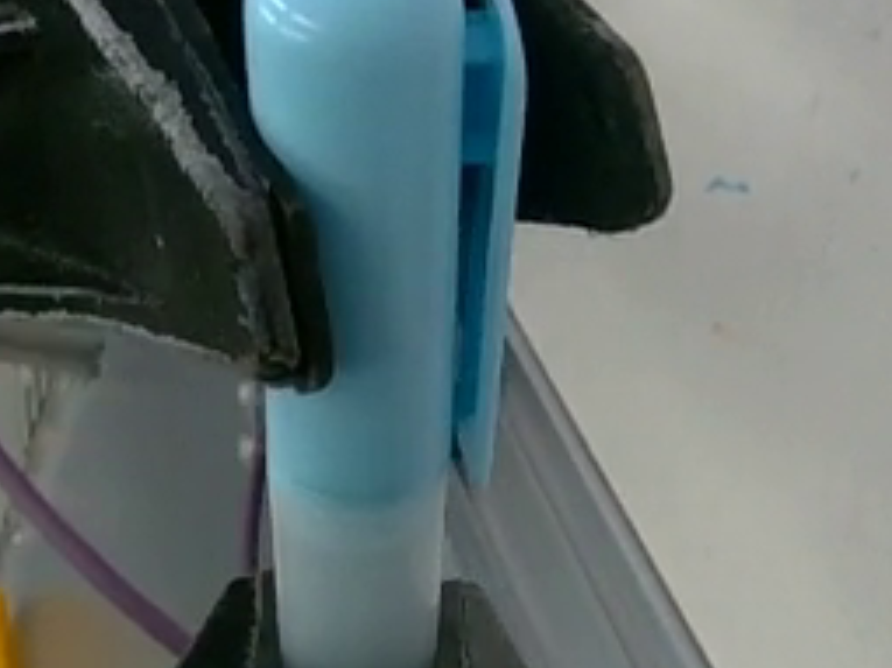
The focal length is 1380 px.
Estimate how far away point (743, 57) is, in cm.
34.7
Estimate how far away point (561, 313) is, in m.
0.402
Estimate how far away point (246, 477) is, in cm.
59.2
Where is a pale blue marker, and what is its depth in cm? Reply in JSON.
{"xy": [390, 92], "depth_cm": 8.5}
